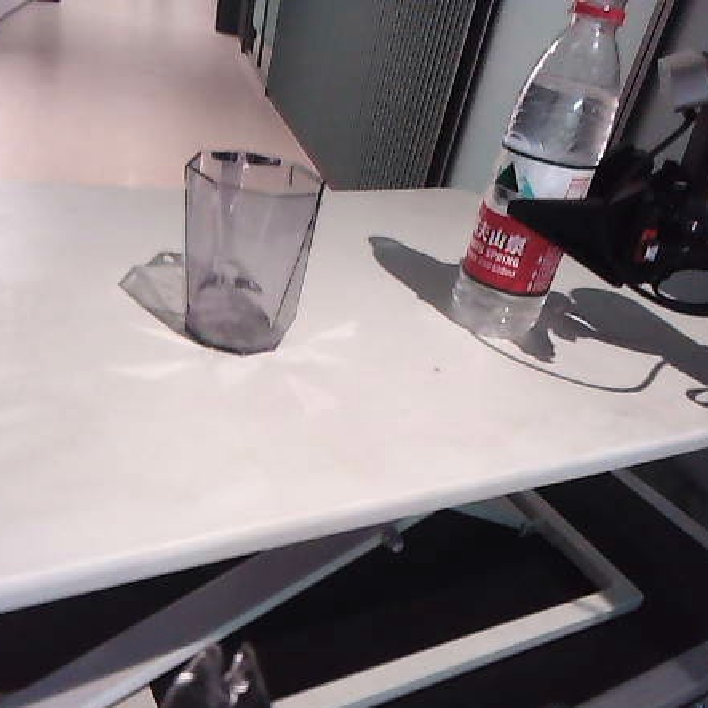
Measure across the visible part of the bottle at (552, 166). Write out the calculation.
Actual span ≈ 6.0 cm
Endpoints: (503, 150), (590, 180)
Span in the image = √((590 - 503)² + (180 - 150)²) = 92 px
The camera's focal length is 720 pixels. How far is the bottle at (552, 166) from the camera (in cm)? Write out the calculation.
Distance from the camera = focal length × actual span / span in the image = 720 × 6.0 / 92 = 47.0 cm
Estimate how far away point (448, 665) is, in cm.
56.3
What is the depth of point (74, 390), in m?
0.384
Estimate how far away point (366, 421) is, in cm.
40.7
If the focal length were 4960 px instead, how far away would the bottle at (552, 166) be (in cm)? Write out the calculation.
Distance from the camera = focal length × actual span / span in the image = 4960 × 6.0 / 92 = 323.5 cm
